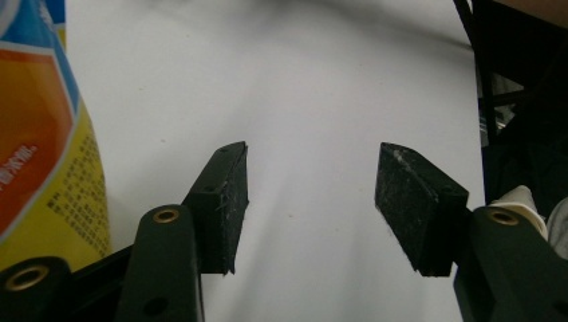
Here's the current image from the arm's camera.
What's the distance from my viewpoint to the surface at (379,46)?
[A] 0.476m
[B] 0.187m
[C] 0.117m
[D] 0.298m
D
Report the depth value at the surface at (290,295).
[A] 0.160m
[B] 0.105m
A
I want to know how far the surface at (118,62) is from the camera.
[A] 0.097m
[B] 0.324m
[C] 0.217m
[D] 0.145m
C
What's the distance from my viewpoint to the surface at (419,124)?
[A] 0.253m
[B] 0.134m
A
Could you figure out which of the surface at (252,184) and the surface at (113,36) is farther away?
[A] the surface at (113,36)
[B] the surface at (252,184)
A
